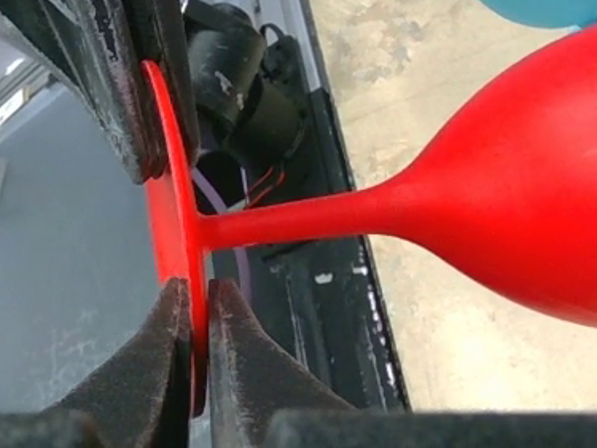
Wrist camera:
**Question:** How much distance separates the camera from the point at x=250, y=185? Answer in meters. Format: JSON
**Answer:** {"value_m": 0.567}

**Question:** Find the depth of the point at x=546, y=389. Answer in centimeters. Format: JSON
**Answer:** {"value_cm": 39.1}

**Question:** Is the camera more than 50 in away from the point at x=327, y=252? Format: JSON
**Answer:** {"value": false}

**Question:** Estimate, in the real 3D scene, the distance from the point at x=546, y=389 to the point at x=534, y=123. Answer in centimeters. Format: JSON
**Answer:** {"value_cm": 28.0}

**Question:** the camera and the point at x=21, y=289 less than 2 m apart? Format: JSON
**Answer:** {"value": true}

